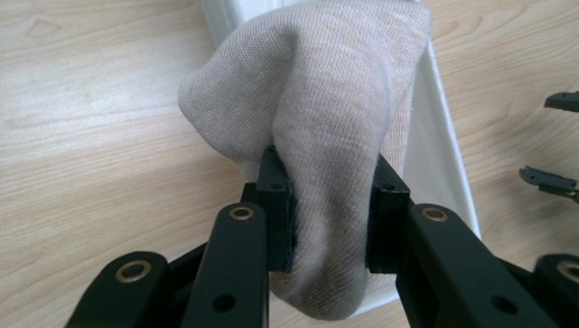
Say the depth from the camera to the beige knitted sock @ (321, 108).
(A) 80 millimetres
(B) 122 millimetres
(A)

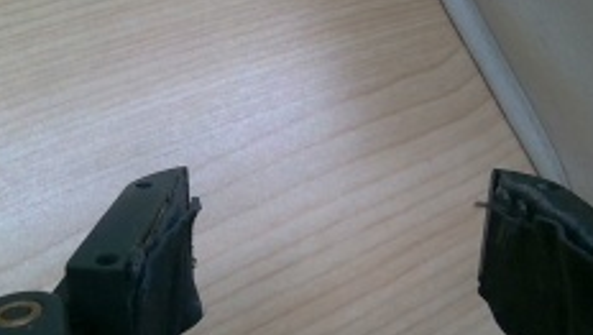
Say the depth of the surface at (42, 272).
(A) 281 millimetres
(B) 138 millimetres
(B)

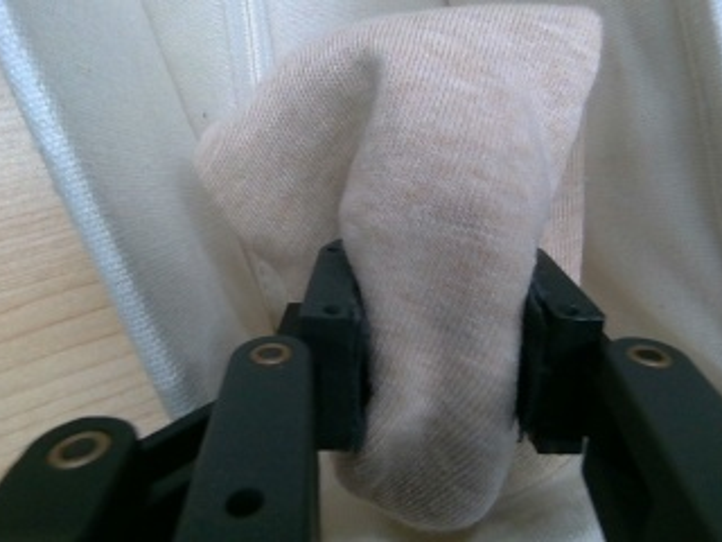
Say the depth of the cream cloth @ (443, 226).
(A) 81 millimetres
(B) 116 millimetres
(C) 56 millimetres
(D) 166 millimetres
(A)

